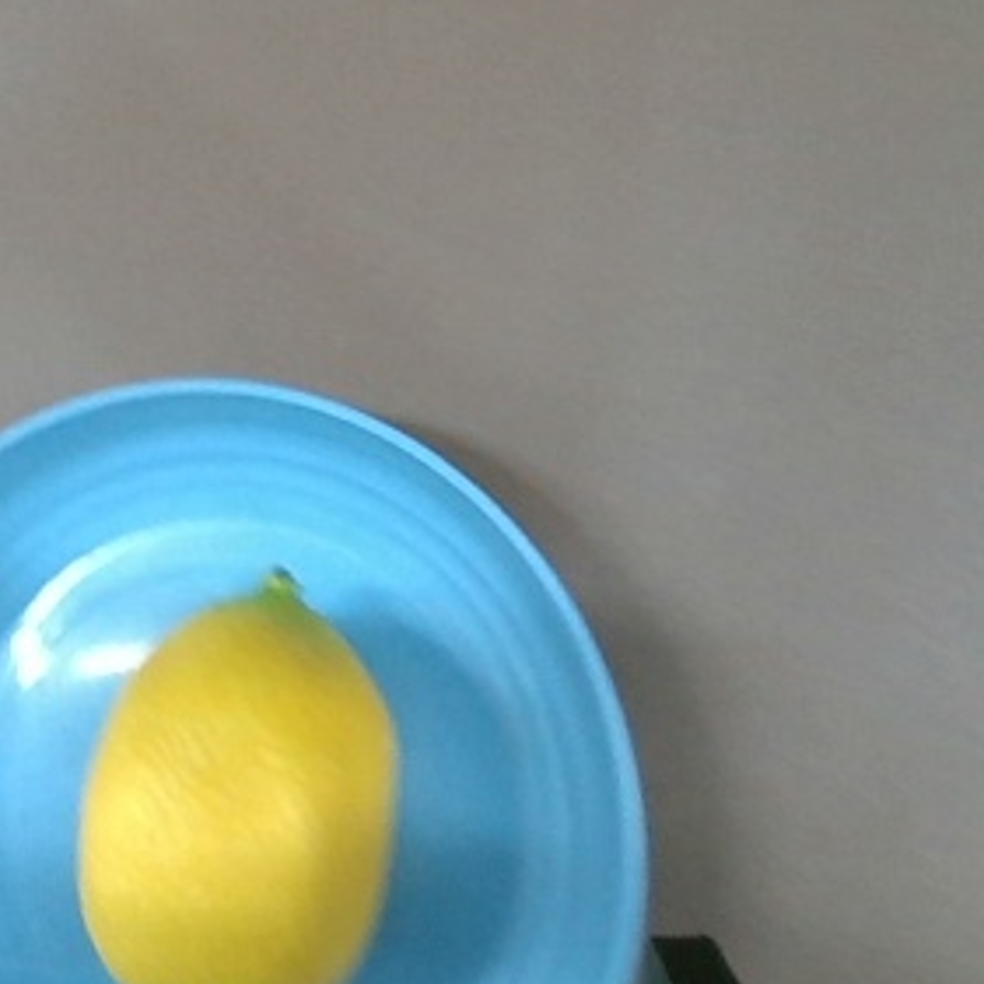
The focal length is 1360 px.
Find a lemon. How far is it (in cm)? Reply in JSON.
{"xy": [236, 845], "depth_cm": 24.9}
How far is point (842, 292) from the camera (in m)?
0.296
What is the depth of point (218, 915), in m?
0.249
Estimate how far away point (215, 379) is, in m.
0.302
